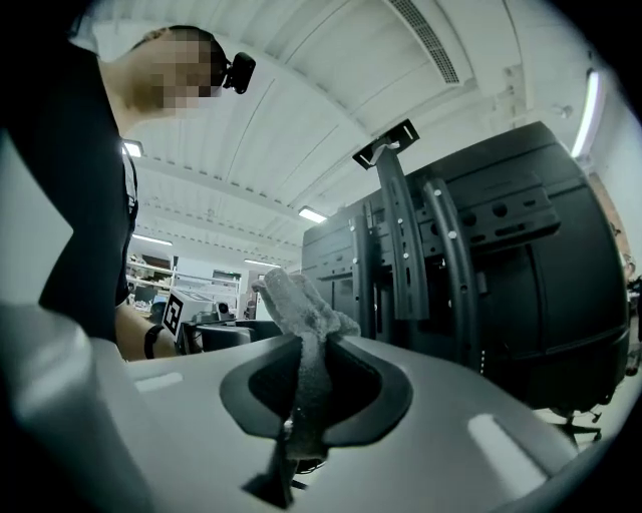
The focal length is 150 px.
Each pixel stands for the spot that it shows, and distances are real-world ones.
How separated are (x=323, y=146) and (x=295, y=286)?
1902mm

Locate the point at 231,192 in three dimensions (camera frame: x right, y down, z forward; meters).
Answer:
(-1.366, -0.960, 1.984)

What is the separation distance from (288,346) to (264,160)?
7.082 feet

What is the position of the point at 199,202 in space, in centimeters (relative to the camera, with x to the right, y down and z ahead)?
(-231.9, -101.4, 231.0)

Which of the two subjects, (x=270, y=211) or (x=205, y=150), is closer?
(x=205, y=150)

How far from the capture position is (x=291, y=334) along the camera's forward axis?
0.095 metres

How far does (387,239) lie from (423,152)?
1908 mm

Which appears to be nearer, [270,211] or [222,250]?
[270,211]

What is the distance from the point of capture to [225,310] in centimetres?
22.2

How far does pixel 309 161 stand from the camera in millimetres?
1727

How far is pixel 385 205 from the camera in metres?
0.390

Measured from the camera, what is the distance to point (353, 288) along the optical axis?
0.364 metres

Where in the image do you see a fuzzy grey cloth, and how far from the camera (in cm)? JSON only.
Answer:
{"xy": [299, 302], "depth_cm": 10.4}

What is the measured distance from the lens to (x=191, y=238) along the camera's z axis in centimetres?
371.6

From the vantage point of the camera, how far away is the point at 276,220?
10.056ft

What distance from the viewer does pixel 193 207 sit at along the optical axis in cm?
243.4

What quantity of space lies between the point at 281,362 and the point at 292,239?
157.96 inches
